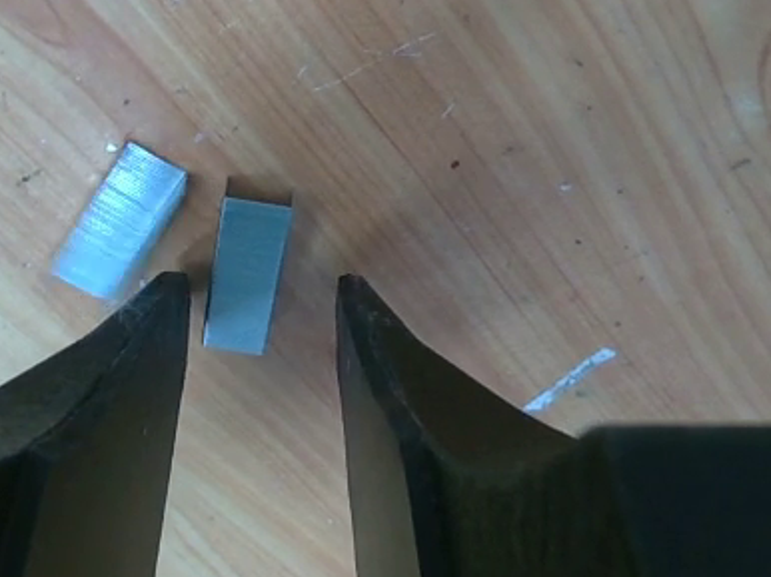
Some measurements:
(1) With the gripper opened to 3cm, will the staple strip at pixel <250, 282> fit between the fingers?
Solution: Yes
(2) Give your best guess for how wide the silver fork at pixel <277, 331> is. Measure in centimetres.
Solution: Not in view
